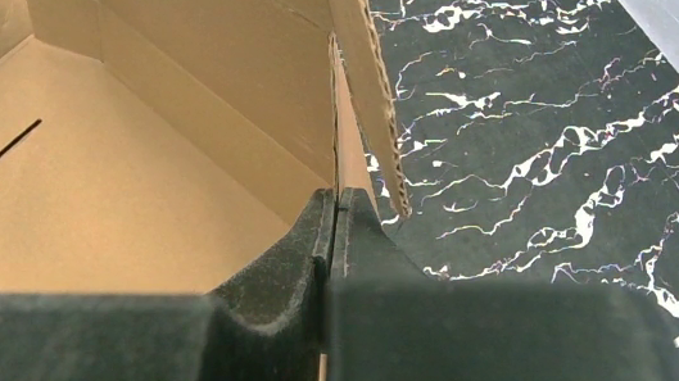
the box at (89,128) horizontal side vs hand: left
